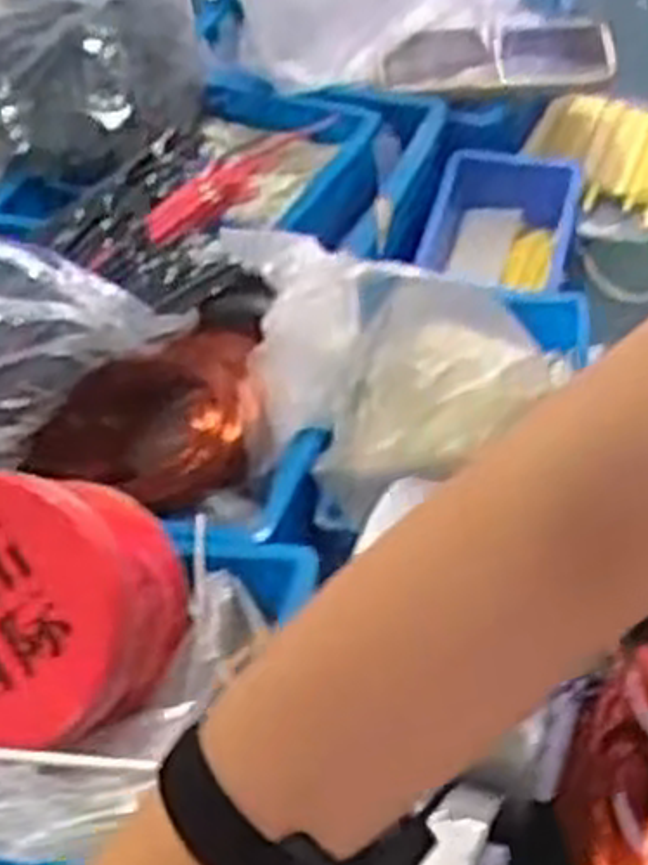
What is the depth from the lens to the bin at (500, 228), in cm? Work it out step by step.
Edges: (427, 221), (578, 220)
True span across the line of sight ≈ 10.8 cm
Apparent span = sqrt((578 - 427)^2 + (221 - 220)^2) = 151 px
Focal length ≈ 1320 px
Depth = focal length * true span / apparent span = 1320 * 10.8 / 151 = 94.4 cm
